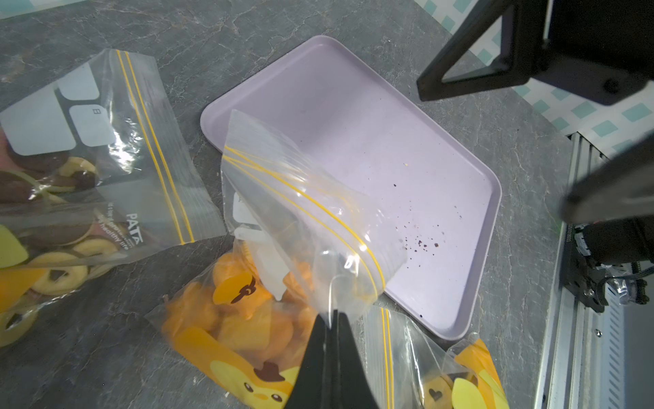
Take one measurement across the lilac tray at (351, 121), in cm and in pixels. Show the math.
Real size: about 38.5 cm
Edge pixels: (255, 74), (482, 269)
Size in pixels = sqrt((482 - 255)^2 + (269 - 74)^2) = 299 px
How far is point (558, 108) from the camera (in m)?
0.536
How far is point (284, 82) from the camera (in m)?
0.324
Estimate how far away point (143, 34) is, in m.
0.288
